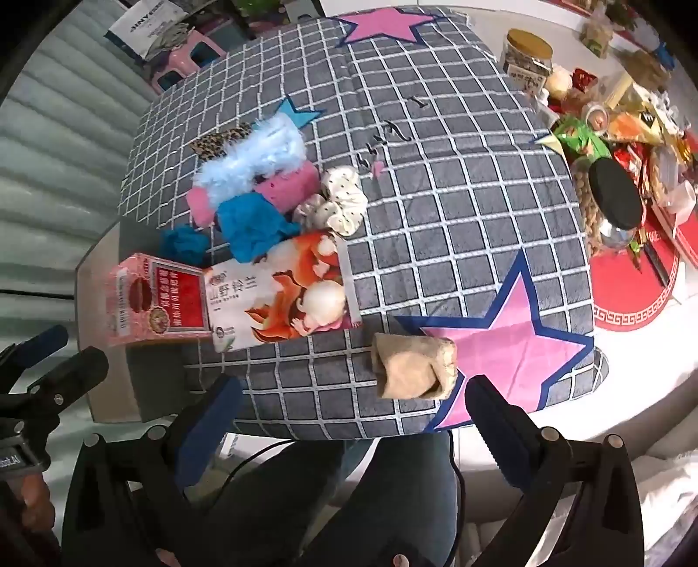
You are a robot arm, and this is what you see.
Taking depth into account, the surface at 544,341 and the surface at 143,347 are 47.8 centimeters apart.
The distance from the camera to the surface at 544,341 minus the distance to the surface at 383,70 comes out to -6.2 centimeters.
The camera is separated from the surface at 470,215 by 27.0 centimeters.
